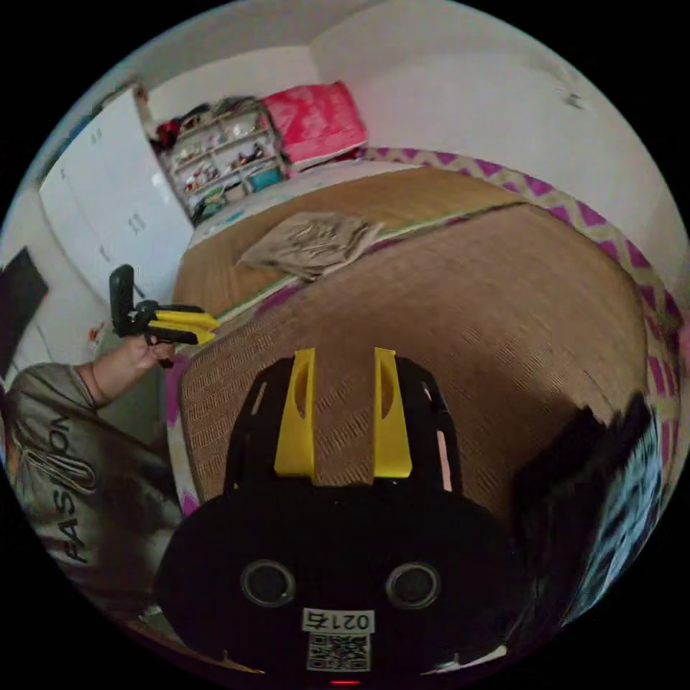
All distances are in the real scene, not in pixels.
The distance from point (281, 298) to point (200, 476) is 17.6 inches.
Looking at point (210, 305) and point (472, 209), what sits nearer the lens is point (210, 305).
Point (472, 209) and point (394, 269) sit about 23.7 inches from each other.
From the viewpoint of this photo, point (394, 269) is 19.2 inches away.
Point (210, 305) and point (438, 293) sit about 25.9 inches from each other.
